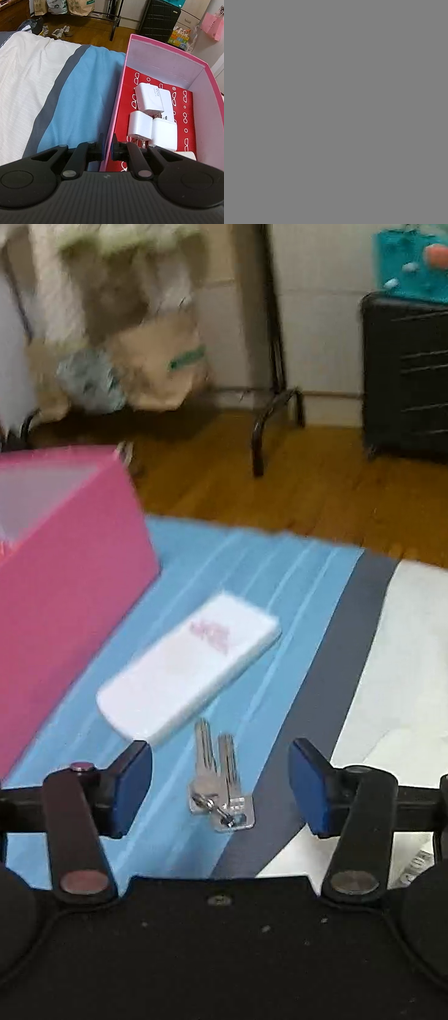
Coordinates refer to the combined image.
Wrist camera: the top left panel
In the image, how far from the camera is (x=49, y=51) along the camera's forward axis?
12.42 inches

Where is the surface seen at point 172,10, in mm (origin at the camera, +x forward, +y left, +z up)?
(874, -626, 1007)

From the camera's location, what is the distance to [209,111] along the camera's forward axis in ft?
0.743

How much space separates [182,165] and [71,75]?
0.282 metres

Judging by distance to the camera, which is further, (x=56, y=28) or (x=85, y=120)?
(x=56, y=28)

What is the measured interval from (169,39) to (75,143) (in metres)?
1.632

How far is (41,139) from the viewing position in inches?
7.93

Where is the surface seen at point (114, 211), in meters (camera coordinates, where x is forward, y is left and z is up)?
(0.039, -0.001, -0.039)

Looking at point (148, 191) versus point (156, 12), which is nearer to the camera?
point (148, 191)

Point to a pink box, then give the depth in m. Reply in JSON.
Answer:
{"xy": [216, 107], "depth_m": 0.204}

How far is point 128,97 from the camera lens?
0.253 meters

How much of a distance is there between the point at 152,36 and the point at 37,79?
1.362 m

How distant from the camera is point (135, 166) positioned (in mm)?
68

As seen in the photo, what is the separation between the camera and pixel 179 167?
0.206ft

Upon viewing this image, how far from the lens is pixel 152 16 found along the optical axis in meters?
0.994

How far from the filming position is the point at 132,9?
109.7cm

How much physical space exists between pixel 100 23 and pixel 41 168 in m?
1.606

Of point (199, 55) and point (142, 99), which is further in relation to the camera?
point (199, 55)
